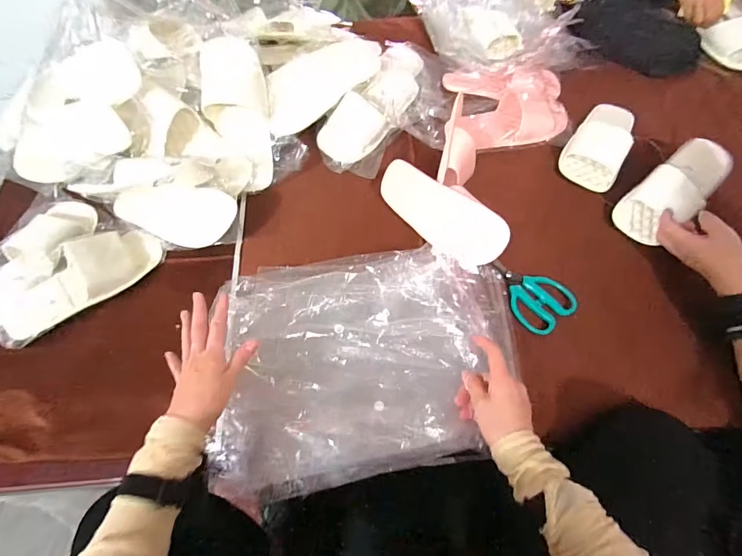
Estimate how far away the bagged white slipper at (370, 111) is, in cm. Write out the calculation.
Edge pixels: (404, 43), (337, 171)
Actual size across the view ~ 28.4 cm
Apparent size = sqrt((404 - 337)**2 + (171 - 43)**2) = 144 px
Focal length ~ 390 px
Depth = focal length * actual size / apparent size = 390 * 28.4 / 144 = 76.9 cm
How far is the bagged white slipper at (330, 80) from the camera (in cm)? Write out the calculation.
Edge pixels: (270, 126), (381, 47)
Actual size across the view ~ 25.7 cm
Apparent size = sqrt((381 - 270)**2 + (126 - 47)**2) = 136 px
Depth = focal length * actual size / apparent size = 390 * 25.7 / 136 = 73.7 cm
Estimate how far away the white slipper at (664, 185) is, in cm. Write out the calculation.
Edge pixels: (626, 235), (723, 148)
Actual size across the view ~ 21.4 cm
Apparent size = sqrt((723 - 626)**2 + (235 - 148)**2) = 130 px
Depth = focal length * actual size / apparent size = 390 * 21.4 / 130 = 64.2 cm
